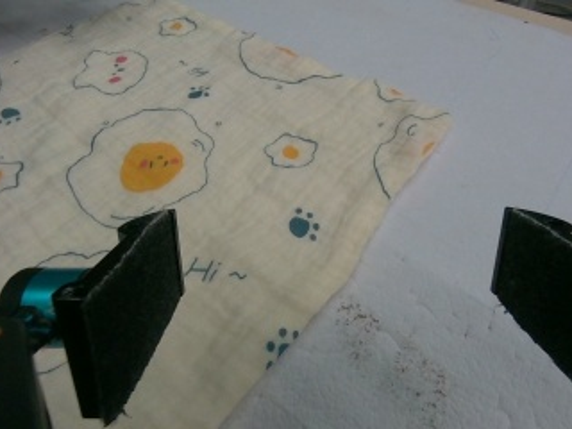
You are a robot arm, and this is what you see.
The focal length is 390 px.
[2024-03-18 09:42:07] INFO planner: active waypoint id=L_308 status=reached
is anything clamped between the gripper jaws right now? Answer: No, nothing between them
How far away from the viewer does the cloth at column 186, row 134 sit? [m] Digits only. Answer: 0.224
Estimate the distance between the camera and the surface at column 161, row 93. [m] Digits only. Answer: 0.250
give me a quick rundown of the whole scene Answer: A cream cloth printed with cartoon eggs and paw prints lies on a pale, slightly textured surface. Two black gripper pads come in from the left and right, with a shiny teal part beside the left one. There are some small reddish-brown specks on the bare surface near the bottom.
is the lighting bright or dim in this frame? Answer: Fairly dim and flat
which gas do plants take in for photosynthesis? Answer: Carbon dioxide
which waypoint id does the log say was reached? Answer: The log shows waypoint L_308 as reached.
